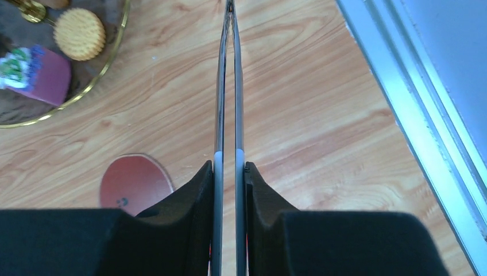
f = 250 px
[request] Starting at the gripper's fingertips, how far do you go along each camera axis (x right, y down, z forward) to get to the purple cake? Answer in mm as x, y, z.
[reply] (-173, -78, 63)
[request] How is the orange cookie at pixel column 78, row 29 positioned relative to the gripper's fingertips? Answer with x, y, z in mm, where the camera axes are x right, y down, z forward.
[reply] (-152, -124, 88)
